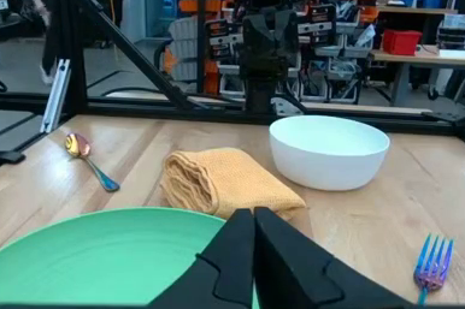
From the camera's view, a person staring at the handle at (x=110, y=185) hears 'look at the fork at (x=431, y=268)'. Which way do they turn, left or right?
right

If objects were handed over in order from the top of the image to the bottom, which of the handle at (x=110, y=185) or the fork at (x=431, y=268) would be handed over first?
the handle

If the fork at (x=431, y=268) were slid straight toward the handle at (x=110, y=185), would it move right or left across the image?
left

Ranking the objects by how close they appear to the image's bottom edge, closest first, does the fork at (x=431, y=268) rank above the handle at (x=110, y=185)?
yes

